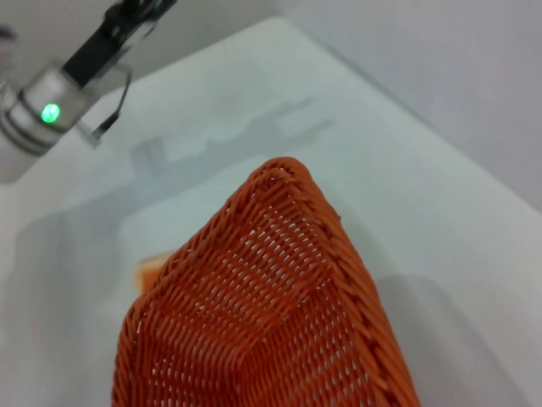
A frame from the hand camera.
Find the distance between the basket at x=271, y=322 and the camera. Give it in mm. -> 453
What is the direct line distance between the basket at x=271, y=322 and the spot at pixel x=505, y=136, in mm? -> 260
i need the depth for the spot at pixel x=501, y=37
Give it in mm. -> 393
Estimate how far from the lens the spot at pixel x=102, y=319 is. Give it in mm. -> 521
